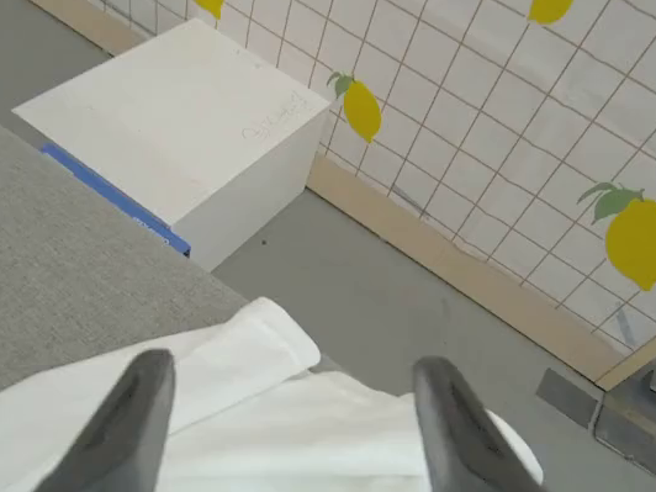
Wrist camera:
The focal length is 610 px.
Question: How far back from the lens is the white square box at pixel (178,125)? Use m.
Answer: around 0.674 m

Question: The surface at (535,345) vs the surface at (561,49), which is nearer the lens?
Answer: the surface at (561,49)

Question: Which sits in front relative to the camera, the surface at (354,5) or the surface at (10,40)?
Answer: the surface at (354,5)

